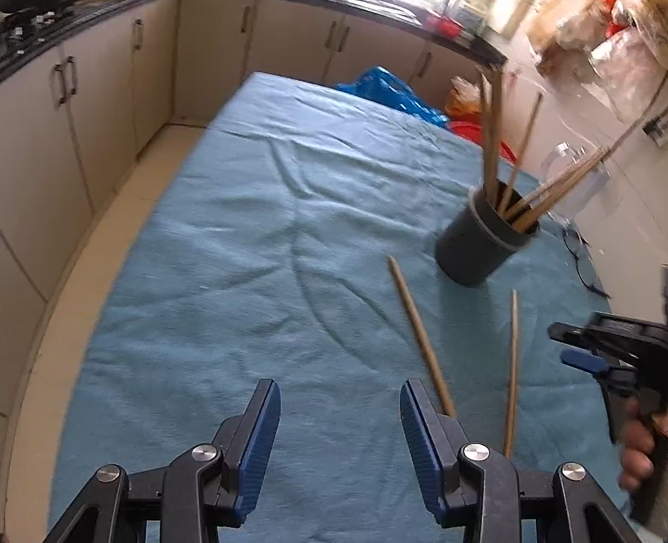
Taking depth into account, what's the distance between the spot at (393, 81) and the spot at (332, 116) in cm? Tell me briefly.
=> 52.7 cm
Taking depth into account, what's the distance between the spot at (150, 263) and the spot at (324, 397) in cm? Tell me briefly.
=> 18.5 cm
Taking depth into account, what's the distance between the spot at (211, 200) and the spot at (385, 401) in cm? Tell me briefly.
=> 25.2 cm
Given the spot at (385, 401) and the spot at (211, 200), return the one closer to the camera. Tell me briefly.
=> Pretty sure it's the spot at (385, 401).
depth check: the spot at (505, 50) beyond the spot at (150, 263)? Return a boolean.
=> True
